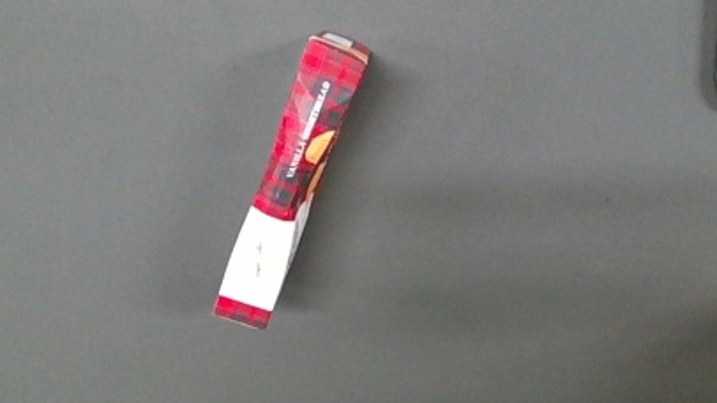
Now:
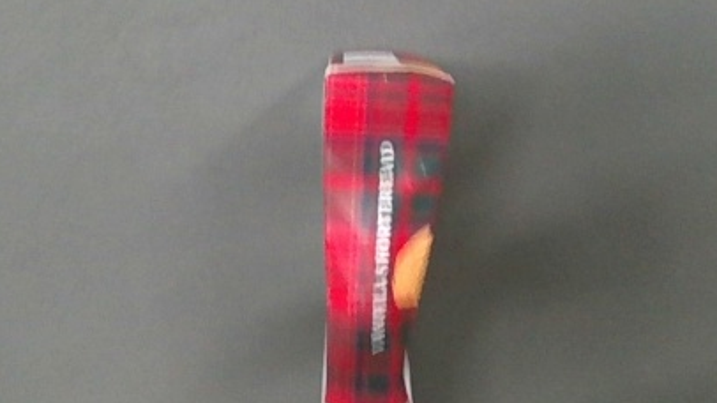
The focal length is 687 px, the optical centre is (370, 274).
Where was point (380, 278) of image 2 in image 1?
[301, 145]
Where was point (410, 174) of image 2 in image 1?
[333, 99]
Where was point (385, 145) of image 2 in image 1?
[326, 83]
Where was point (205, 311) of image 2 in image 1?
[200, 147]
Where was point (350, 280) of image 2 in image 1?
[287, 141]
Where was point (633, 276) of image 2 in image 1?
[448, 217]
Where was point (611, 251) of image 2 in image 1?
[440, 198]
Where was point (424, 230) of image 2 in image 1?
[331, 132]
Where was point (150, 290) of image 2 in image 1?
[174, 123]
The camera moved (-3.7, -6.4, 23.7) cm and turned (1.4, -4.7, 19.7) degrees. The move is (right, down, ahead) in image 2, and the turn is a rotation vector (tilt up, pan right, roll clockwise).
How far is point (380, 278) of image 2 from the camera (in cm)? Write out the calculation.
Same point in image 1: (301, 145)
Lens distortion: small
Without the rotation = (301, 145) rotated by (-1.4, 4.7, -19.7) degrees = (321, 184)
Parallax in y = 184 − 278 = -94 px
Pixels from centre = 184 − 274 = -90 px
Depth = (focal length × move down − pixels from centre × move ahead) / parallax = (687 × (-6.4) − (-90) × 23.7) / (-94) = (-4396.8 − (-2133)) / (-94) = -2263.8 / (-94) = 24.1 cm
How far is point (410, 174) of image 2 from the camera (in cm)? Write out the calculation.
Same point in image 1: (333, 99)
Lens distortion: small
Without the rotation = (333, 99) rotated by (-1.4, 4.7, -19.7) degrees = (335, 130)
Parallax in x = 335 − 410 = -75 px
Pixels from centre = 335 − 370 = -35 px
Depth = (focal length × move right − pixels from centre × move ahead) / parallax = (687 × (-3.7) − (-35) × 23.7) / (-75) = (-2541.9 − (-829.5)) / (-75) = -1712.4 / (-75) = 22.8 cm
